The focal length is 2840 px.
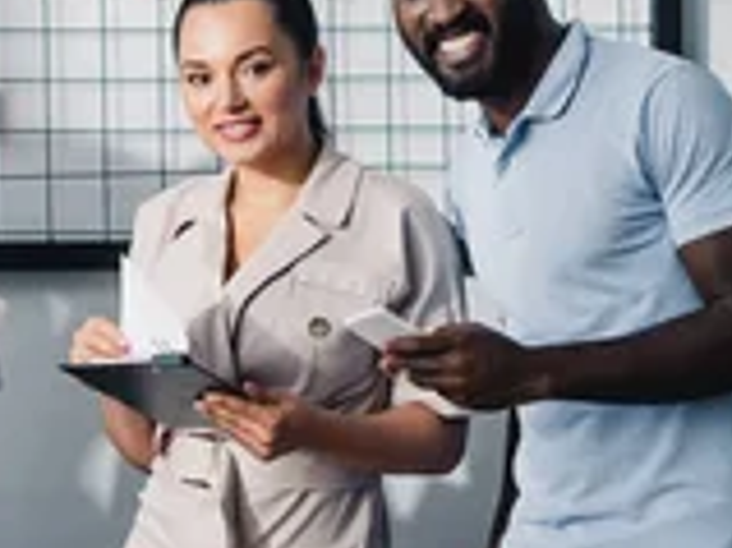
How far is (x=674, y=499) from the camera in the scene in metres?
2.34

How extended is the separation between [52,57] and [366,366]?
2.65ft

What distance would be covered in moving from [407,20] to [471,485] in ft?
3.19

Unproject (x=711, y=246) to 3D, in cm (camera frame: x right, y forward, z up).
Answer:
(28, 229, 2)

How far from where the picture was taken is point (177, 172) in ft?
10.6

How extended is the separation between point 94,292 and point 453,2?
968 mm

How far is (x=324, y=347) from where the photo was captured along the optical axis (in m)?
2.54

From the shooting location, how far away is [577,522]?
7.75ft

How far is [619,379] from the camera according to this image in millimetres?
2273

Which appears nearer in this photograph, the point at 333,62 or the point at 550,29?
the point at 550,29

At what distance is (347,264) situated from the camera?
8.34 feet

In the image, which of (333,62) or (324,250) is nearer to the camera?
(324,250)

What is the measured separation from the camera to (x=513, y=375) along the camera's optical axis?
7.44 ft

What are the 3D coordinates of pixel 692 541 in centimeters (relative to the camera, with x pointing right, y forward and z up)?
(26, 232, -22)

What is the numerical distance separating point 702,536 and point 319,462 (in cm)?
39

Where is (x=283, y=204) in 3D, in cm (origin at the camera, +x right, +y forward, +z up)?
(-8, 259, 6)

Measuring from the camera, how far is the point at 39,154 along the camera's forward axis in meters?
3.22

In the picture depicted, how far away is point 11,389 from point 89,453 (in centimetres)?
12

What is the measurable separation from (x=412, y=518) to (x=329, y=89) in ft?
1.64

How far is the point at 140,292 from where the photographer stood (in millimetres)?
2429

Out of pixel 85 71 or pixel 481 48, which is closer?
pixel 481 48
